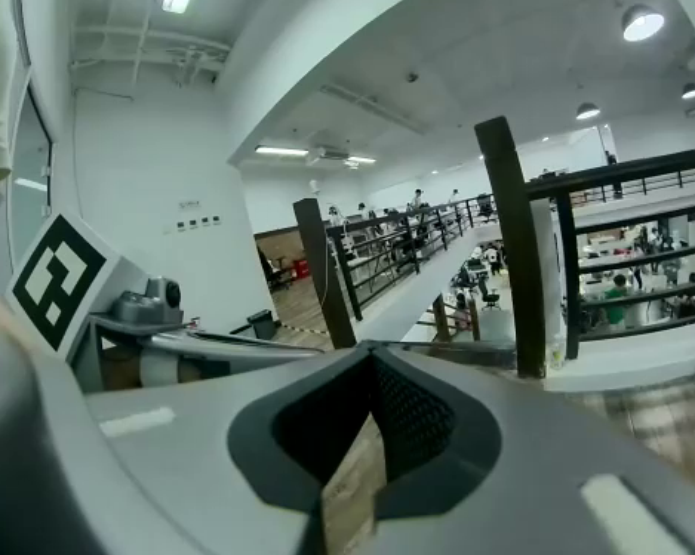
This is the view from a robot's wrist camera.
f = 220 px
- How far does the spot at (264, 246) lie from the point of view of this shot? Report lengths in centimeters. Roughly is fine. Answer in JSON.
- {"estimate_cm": 517}
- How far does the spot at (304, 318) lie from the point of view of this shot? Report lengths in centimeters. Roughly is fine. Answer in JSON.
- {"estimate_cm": 301}
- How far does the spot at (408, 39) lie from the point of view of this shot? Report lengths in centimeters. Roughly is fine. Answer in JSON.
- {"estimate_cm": 203}
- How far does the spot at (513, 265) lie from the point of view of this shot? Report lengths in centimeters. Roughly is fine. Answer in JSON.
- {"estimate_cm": 84}
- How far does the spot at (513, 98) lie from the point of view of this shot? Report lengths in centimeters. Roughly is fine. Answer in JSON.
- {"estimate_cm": 321}
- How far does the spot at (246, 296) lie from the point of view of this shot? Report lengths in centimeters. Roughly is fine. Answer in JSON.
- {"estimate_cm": 261}
